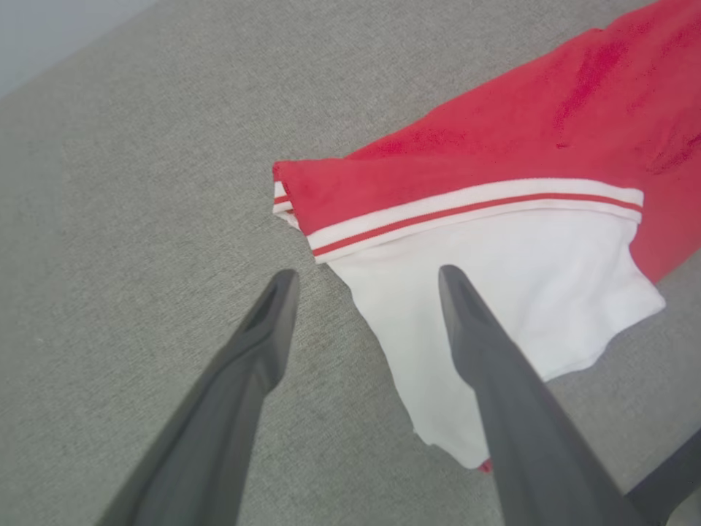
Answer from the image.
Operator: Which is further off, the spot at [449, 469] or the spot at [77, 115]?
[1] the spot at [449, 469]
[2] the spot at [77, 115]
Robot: 2
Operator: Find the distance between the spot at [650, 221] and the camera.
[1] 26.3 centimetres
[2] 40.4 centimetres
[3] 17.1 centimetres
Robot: 3
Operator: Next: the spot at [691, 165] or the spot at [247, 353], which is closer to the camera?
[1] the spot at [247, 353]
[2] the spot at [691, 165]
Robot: 1
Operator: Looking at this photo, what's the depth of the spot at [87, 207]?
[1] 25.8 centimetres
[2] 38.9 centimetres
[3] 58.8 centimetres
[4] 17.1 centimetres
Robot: 1
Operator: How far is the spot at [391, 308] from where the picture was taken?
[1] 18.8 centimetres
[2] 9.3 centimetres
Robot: 1
